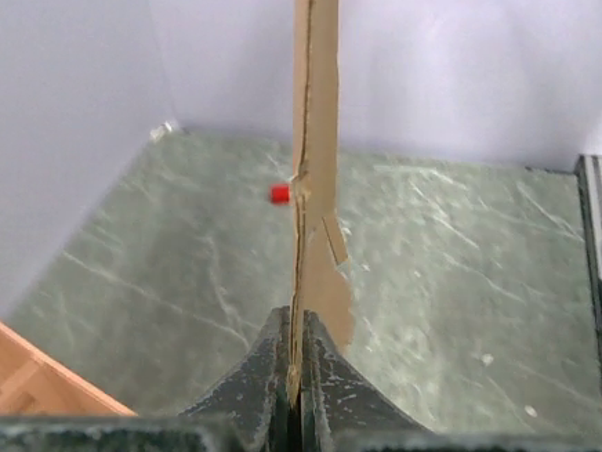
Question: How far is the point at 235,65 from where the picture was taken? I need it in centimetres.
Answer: 92.6

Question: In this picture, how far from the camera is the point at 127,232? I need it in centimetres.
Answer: 78.7

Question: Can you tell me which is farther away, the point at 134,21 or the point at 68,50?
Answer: point at 134,21

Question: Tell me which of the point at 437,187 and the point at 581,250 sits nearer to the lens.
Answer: point at 581,250

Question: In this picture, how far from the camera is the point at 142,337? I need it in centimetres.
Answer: 64.5

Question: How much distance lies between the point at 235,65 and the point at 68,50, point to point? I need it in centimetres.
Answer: 27.6

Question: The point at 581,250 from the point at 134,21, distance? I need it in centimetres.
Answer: 74.9

